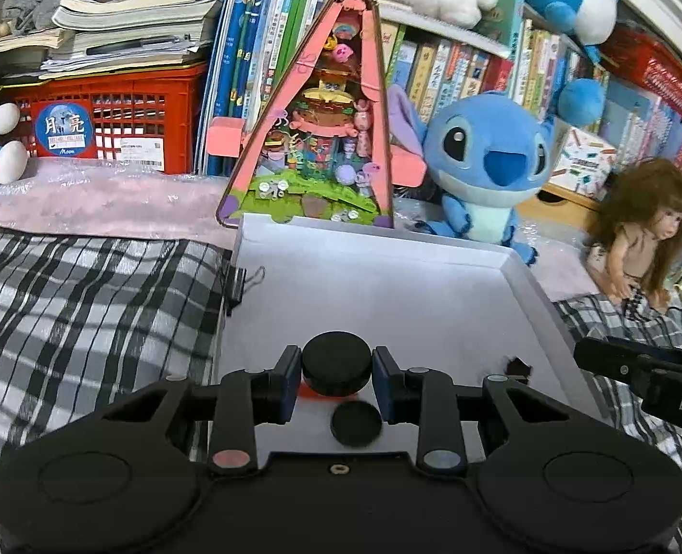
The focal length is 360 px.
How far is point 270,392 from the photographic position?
0.316 ft

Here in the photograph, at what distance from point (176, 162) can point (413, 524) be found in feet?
1.416

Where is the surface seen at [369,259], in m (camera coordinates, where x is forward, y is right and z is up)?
(0.341, 0.027, 0.017)

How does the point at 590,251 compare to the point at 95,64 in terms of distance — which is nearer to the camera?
the point at 95,64

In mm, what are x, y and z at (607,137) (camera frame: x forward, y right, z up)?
(440, 443, 228)

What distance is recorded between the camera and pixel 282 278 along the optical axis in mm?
298

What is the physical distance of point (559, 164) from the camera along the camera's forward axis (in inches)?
17.30

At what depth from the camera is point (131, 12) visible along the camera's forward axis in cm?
24.7

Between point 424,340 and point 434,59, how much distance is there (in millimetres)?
339

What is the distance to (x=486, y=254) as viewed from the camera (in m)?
0.374

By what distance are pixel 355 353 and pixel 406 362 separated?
0.435 feet

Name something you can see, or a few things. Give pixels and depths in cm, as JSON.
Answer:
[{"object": "pink triangular toy house", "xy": [315, 158], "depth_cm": 32.8}, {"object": "red crate", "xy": [115, 119], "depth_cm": 33.5}, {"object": "white tray", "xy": [525, 275], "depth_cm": 35.6}, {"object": "black round puck", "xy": [337, 362], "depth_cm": 14.3}, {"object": "black-and-white checked cloth", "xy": [77, 302], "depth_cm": 22.8}]

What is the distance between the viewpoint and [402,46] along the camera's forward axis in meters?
0.382

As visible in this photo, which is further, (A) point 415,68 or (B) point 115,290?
(A) point 415,68

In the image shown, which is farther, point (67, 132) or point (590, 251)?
point (590, 251)

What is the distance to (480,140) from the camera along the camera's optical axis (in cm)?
31.2

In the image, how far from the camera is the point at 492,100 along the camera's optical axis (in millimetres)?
316

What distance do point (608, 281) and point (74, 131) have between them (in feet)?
2.489
